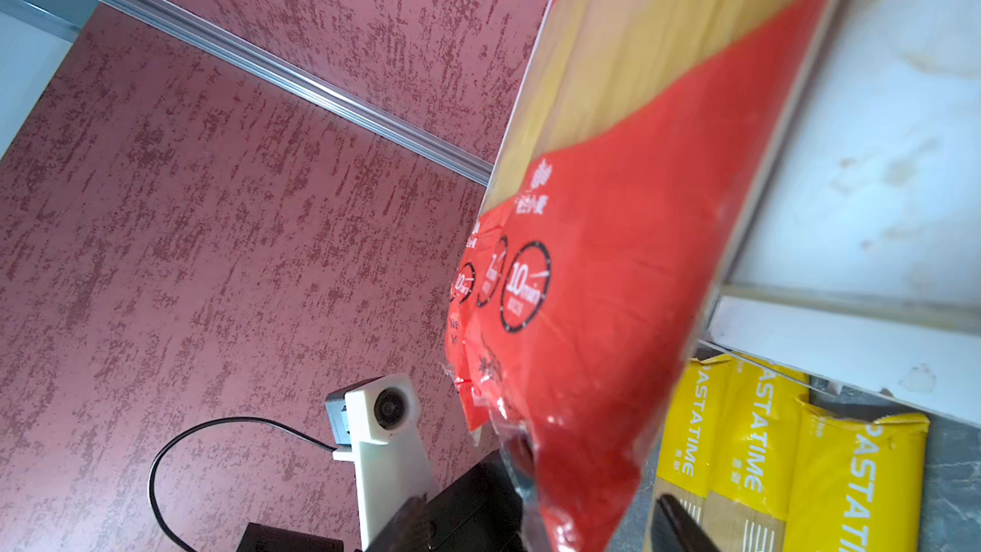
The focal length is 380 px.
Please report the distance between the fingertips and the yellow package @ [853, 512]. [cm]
33.4 cm
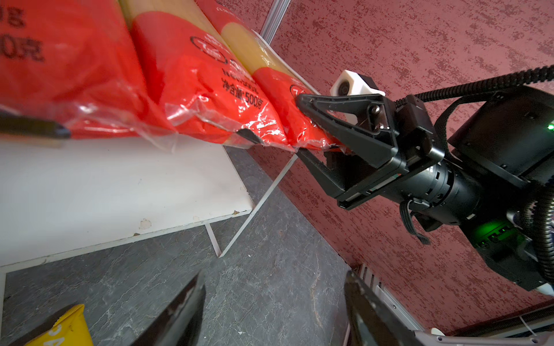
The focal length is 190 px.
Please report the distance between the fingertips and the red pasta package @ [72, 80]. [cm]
10.3 cm
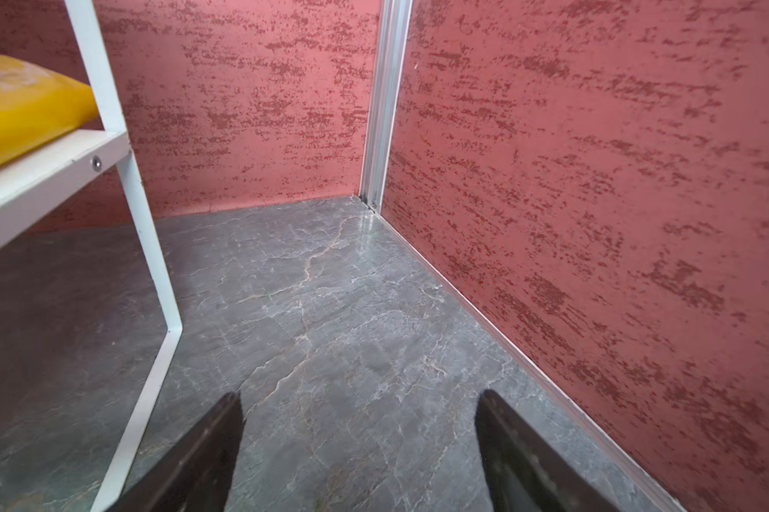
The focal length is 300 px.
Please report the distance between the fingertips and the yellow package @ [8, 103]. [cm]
19.5 cm
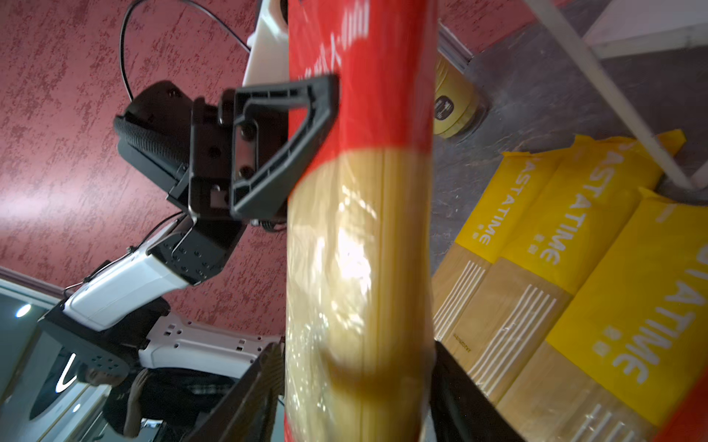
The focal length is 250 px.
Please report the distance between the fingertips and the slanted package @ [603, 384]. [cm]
20.5 cm
